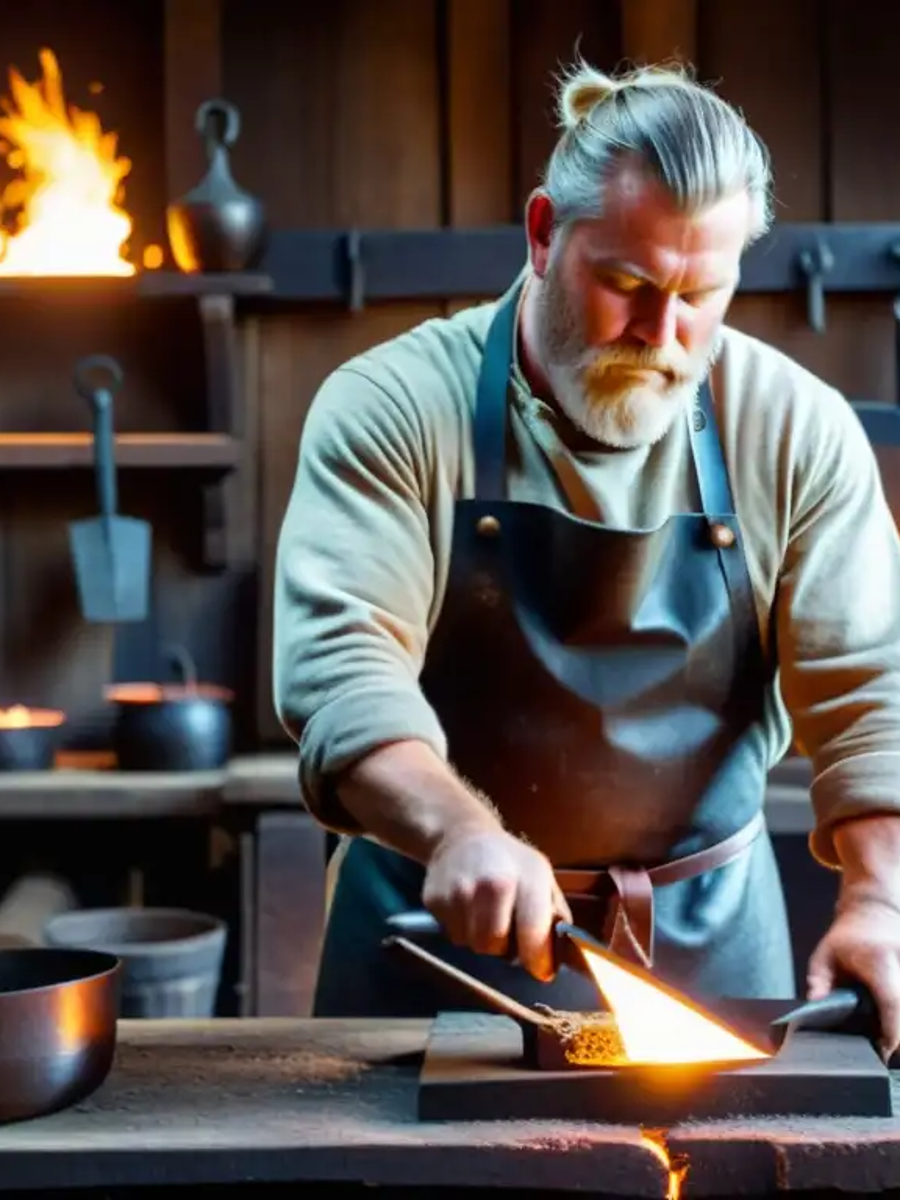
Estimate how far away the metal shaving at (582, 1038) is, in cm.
178.8
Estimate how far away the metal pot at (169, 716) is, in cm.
385.4
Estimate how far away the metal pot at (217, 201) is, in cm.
386.3
